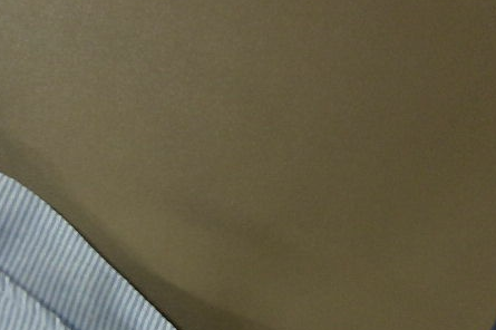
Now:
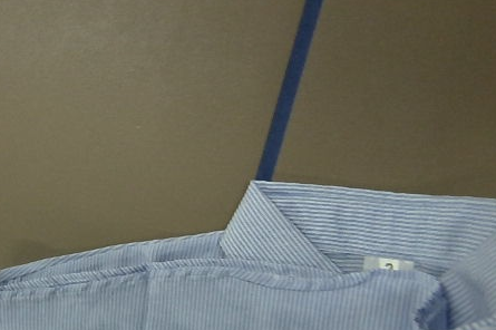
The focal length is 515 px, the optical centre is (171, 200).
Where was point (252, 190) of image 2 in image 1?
out of view
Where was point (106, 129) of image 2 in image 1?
out of view
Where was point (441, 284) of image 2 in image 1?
out of view
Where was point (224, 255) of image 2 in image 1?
out of view
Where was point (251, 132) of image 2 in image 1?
out of view
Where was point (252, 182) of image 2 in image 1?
out of view
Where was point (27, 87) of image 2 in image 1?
out of view
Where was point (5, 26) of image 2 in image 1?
out of view
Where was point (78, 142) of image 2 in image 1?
out of view
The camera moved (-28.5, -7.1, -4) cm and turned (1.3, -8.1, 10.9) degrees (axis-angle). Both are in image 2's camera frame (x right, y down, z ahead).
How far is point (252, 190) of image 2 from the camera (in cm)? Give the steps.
Same point in image 1: out of view, so can't triangulate
Estimated depth ≈ 30.9 cm
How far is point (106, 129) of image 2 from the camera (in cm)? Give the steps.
Same point in image 1: out of view, so can't triangulate
Estimated depth ≈ 34.9 cm
